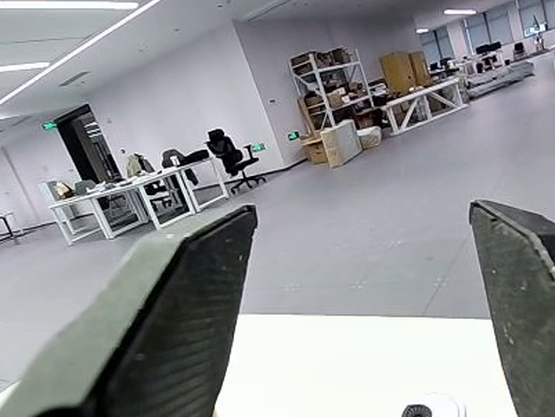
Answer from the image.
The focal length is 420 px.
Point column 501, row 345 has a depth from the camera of 81 mm.
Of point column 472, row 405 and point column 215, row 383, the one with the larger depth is point column 472, row 405.
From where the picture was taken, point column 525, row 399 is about 70 mm away.
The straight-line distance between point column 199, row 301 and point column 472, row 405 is 332 mm.
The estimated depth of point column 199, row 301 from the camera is 76 mm.
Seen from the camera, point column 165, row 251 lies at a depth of 71 mm.
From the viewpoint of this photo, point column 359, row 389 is 397 mm away.
